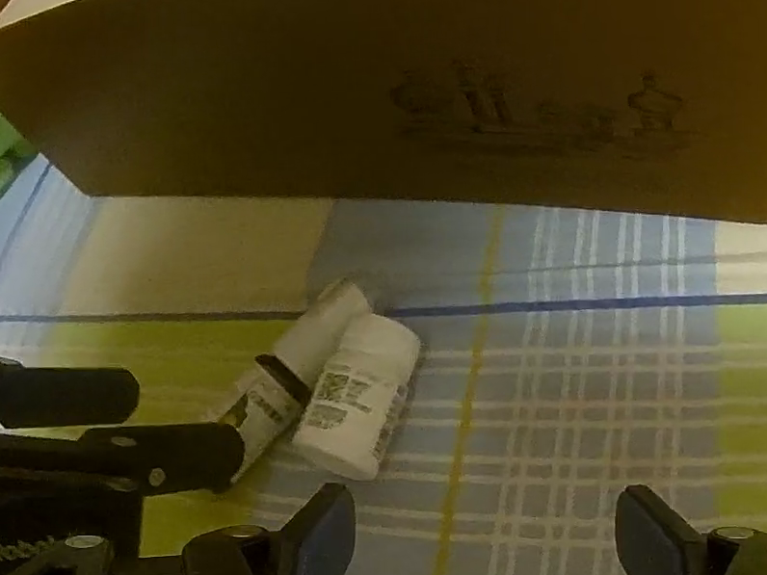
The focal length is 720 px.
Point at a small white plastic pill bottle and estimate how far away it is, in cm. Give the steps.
Pixel: (343, 432)
Opposite edges: (328, 470), (392, 319)
Span in the image = sqrt((392 - 328)^2 + (470 - 319)^2) = 164 px
True span: about 5.0 cm
Distance from the camera = focal length * true span / span in the image = 720 * 5.0 / 164 = 22.0 cm
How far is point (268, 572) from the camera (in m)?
0.091
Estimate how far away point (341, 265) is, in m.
0.263
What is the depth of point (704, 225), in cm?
22.6
